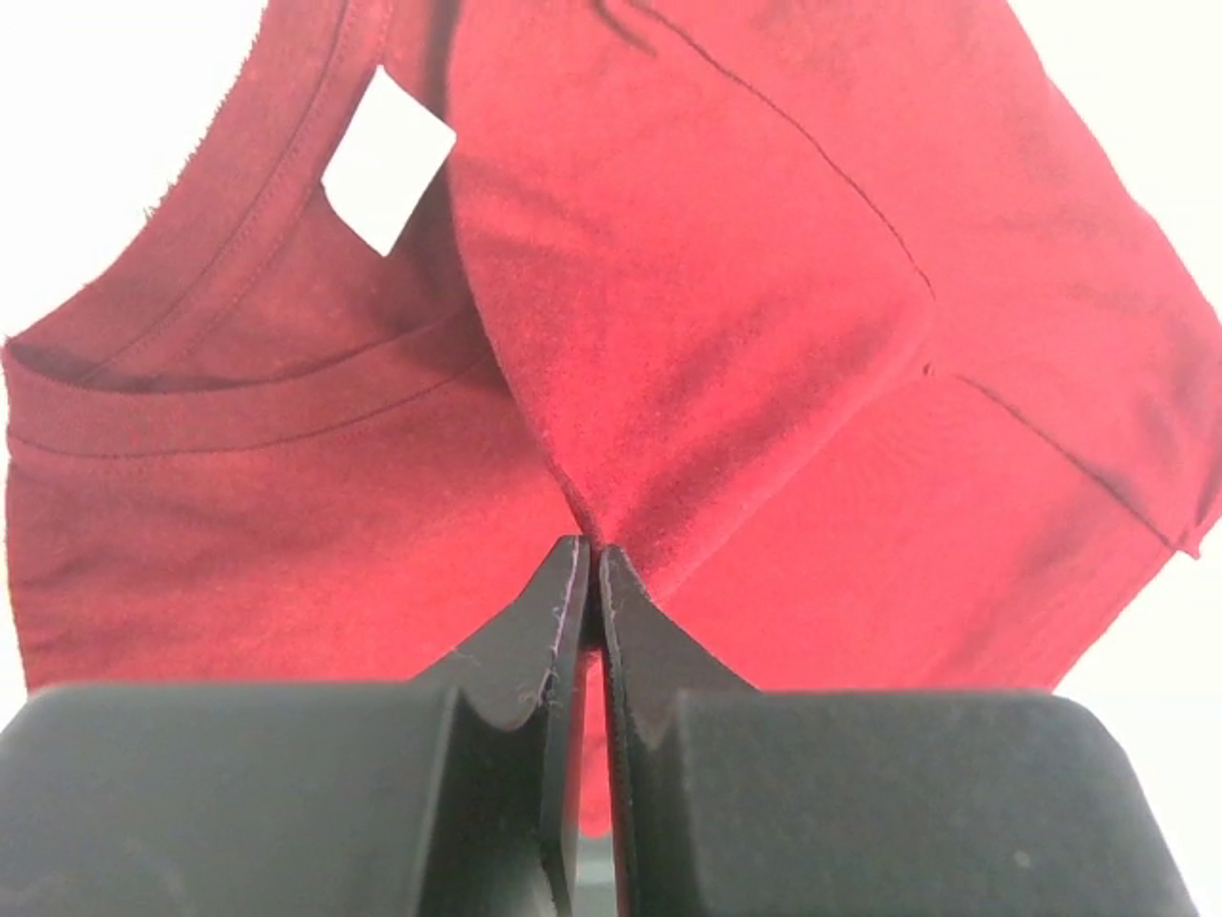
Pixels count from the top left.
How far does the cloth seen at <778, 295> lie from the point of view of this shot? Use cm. About 25 cm from the camera.
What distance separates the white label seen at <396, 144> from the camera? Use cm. The white label seen at <396, 144> sits about 18 cm away.
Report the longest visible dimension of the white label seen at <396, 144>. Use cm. My estimate is 3 cm.
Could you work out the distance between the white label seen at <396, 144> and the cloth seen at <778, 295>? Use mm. Looks like 129 mm.
